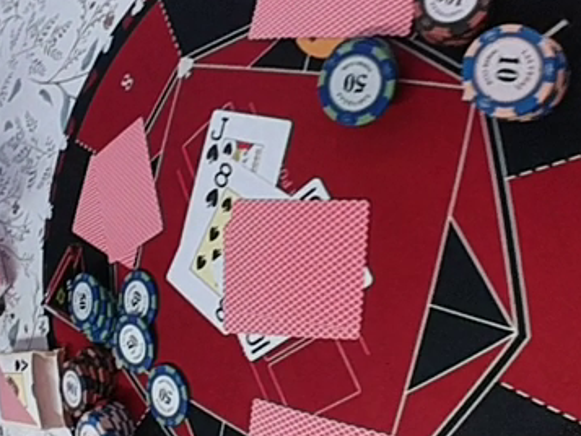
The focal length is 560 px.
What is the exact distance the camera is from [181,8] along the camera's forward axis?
1.220ft

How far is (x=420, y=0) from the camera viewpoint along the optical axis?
24.2 cm

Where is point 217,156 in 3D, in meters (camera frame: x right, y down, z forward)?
(-0.044, -0.036, 0.330)

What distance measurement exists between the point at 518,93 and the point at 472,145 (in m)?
0.041

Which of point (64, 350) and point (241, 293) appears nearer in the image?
point (241, 293)

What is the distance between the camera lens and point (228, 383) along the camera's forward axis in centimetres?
30.6

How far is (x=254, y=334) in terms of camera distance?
0.298 meters

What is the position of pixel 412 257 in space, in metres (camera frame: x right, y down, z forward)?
(0.056, 0.018, 0.249)

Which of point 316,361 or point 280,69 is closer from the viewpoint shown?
point 316,361

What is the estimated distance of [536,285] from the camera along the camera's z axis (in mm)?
214

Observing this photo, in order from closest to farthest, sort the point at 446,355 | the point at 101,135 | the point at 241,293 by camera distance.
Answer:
the point at 446,355
the point at 241,293
the point at 101,135

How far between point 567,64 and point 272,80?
16.4 centimetres

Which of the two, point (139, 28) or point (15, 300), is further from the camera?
point (15, 300)

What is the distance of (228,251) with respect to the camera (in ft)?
1.033

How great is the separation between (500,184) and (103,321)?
270mm

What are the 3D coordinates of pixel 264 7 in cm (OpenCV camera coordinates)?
(-1.7, -12.6, 31.7)

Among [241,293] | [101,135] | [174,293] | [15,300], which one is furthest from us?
[15,300]

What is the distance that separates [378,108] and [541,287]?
0.353 feet

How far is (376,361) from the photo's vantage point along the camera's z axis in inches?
10.00

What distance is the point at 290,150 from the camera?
0.297 metres

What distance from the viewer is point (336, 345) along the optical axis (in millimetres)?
269

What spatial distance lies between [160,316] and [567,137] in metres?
0.259

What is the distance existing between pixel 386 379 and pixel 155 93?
248 millimetres
